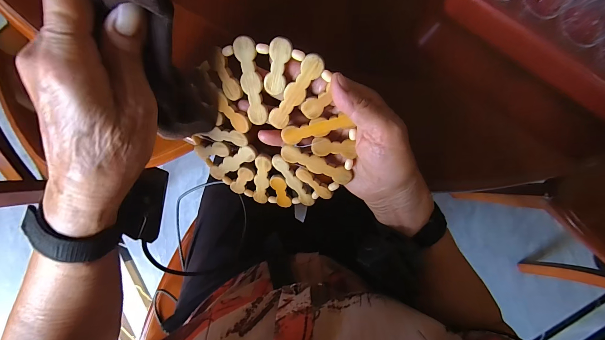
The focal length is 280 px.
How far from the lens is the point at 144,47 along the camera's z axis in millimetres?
174

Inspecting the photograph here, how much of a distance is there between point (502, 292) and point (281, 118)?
4.004 feet

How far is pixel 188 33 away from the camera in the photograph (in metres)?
0.26

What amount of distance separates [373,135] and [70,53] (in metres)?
0.19

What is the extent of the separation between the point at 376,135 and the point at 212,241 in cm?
34.8

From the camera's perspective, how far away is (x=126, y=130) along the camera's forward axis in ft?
0.57

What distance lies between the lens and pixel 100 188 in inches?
7.26

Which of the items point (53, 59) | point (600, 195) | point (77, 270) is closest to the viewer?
point (53, 59)

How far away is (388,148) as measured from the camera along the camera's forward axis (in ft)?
0.70

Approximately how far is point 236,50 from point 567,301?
1.53 m

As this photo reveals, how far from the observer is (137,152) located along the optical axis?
0.622 feet

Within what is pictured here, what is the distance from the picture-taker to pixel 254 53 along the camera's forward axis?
21.2 cm

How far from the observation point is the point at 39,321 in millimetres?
225

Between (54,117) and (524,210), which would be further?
(524,210)

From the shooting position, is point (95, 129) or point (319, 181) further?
point (319, 181)

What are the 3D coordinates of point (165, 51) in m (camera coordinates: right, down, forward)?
(-0.087, -0.075, 0.176)

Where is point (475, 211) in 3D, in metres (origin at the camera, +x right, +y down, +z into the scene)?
(0.645, 0.157, 1.040)

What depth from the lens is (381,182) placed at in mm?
232

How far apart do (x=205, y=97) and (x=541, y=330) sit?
145.2 cm

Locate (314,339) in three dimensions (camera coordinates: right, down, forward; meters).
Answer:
(0.010, 0.132, 0.218)

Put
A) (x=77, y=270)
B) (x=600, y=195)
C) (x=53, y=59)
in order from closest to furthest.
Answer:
(x=53, y=59), (x=77, y=270), (x=600, y=195)

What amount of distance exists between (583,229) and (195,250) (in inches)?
33.30

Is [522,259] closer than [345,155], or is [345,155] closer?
[345,155]
